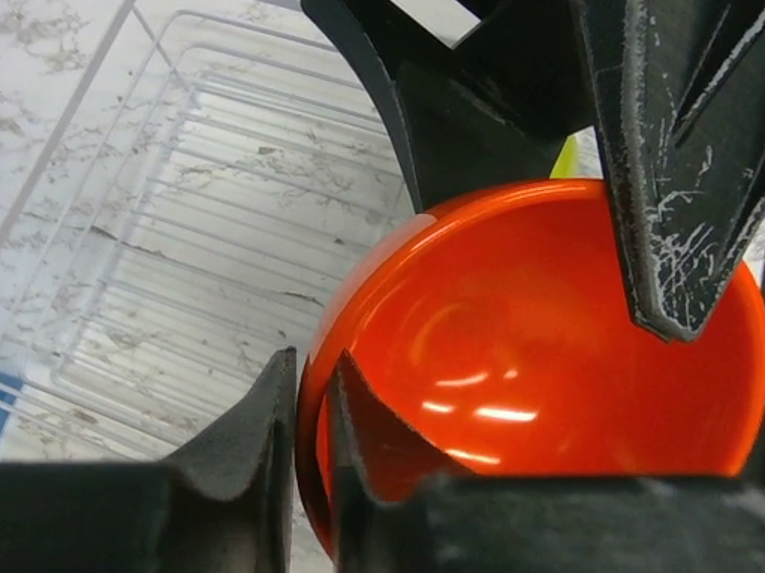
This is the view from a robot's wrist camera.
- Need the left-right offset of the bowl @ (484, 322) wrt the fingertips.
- To line the gripper up with the bowl @ (484, 322), it needs to move 5.1 cm to the right.
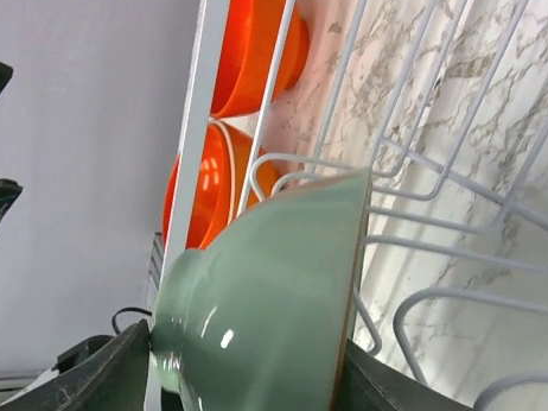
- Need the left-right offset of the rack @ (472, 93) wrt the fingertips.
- To line the gripper up with the rack @ (472, 93), it needs to move 10.8 cm to the right.
